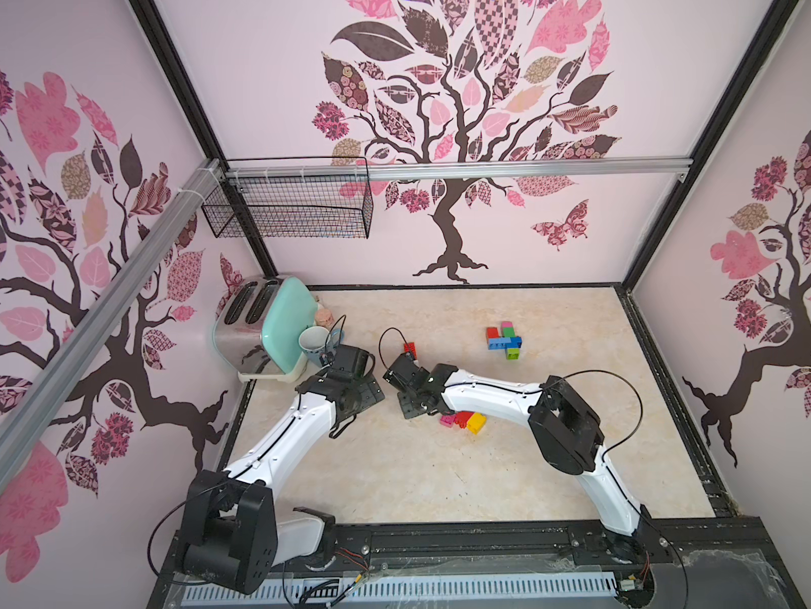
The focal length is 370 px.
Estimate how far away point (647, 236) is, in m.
1.136
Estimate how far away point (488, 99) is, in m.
0.837
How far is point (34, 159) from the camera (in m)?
0.515
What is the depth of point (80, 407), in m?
0.582
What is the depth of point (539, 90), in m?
0.823
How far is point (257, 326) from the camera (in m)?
0.894
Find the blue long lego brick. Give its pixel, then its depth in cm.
(505, 342), 105.7 cm
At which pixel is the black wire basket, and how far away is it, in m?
(331, 198), 0.960 m
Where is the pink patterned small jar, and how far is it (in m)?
(323, 317), 1.010 m
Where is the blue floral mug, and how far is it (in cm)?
(318, 340), 100.6 cm
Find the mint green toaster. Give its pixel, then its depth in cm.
(257, 326), 89.4 cm
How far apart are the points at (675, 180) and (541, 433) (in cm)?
87.6
